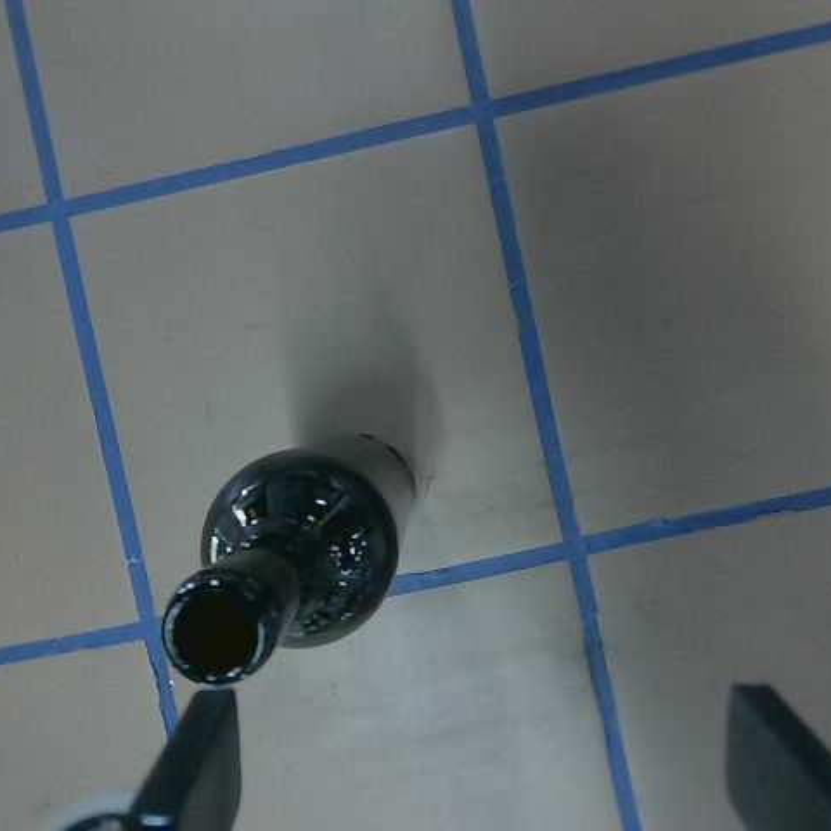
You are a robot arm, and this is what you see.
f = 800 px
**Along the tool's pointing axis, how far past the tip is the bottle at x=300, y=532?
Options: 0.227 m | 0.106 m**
0.106 m

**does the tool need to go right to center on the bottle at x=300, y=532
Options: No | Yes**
No

